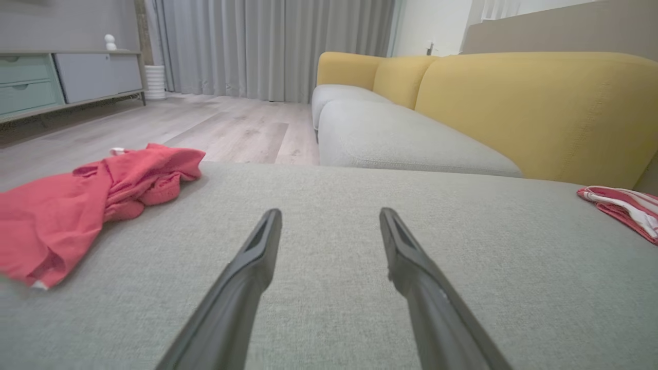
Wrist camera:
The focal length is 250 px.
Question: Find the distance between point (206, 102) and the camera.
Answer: 2.869m

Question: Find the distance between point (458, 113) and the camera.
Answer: 1.145m

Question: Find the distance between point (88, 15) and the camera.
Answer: 1.962m

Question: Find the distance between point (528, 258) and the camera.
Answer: 0.269m

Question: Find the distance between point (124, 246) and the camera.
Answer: 0.236m

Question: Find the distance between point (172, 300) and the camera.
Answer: 0.191m

